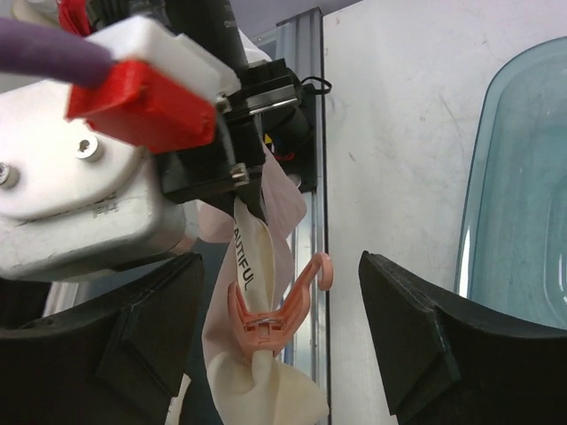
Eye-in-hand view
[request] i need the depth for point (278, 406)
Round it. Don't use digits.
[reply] fifteen centimetres
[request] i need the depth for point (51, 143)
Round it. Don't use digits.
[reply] seven centimetres
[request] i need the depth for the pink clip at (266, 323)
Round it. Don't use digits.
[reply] fifteen centimetres
